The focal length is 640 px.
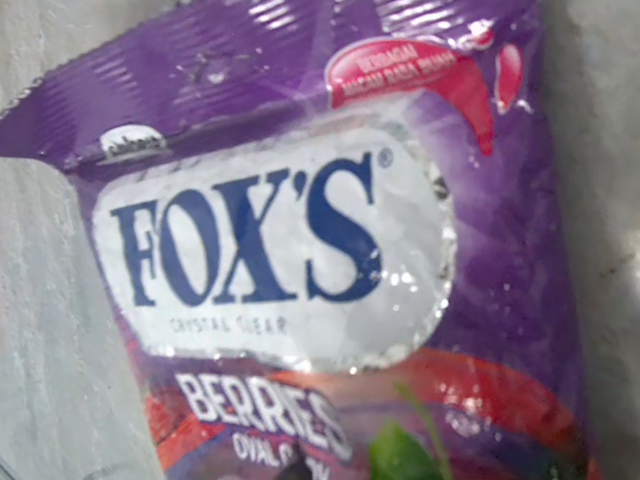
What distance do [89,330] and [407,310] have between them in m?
0.214

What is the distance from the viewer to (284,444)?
12.4cm

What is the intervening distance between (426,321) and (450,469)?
21 millimetres

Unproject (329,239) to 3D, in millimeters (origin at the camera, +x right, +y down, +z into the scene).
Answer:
(2, 0, 101)

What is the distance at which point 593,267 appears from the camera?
0.091m

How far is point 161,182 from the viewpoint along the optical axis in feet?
0.445

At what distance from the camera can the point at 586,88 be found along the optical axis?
0.268 ft

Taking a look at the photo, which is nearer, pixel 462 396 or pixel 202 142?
pixel 462 396

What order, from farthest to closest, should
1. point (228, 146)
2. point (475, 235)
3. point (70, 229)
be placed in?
point (70, 229), point (228, 146), point (475, 235)

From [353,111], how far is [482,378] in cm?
4.1

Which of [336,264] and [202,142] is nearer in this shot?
[336,264]

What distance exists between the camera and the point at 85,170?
162mm

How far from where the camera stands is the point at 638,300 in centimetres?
8.7

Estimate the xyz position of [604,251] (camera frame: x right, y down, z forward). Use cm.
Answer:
(4.2, 0.2, 8.9)

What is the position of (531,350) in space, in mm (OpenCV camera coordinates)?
(30, 15, 89)

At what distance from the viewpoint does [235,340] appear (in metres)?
0.125

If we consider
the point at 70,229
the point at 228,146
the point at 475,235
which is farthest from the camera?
the point at 70,229

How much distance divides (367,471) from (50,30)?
0.170m

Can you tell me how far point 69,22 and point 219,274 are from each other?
11.7 cm

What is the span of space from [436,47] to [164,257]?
7.2 centimetres

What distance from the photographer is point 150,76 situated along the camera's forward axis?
0.137 metres

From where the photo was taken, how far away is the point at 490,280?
0.288 feet

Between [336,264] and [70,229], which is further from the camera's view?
[70,229]
